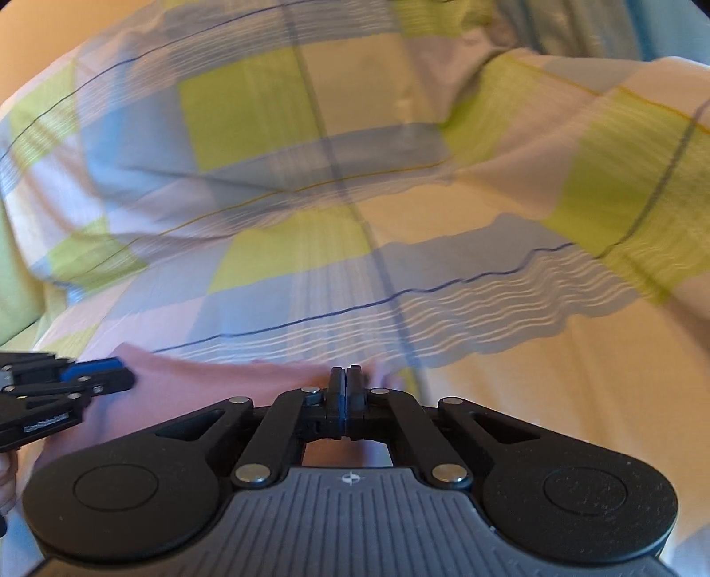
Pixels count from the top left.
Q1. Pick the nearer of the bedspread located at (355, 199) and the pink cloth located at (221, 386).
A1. the pink cloth

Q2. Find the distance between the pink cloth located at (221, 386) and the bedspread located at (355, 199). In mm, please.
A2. 305 millimetres

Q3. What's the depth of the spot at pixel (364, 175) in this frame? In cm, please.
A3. 44.5 centimetres

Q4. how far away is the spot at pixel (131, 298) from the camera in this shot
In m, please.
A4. 0.357 metres

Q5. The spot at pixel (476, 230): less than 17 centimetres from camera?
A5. no

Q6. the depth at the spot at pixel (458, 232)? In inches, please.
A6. 11.0 inches

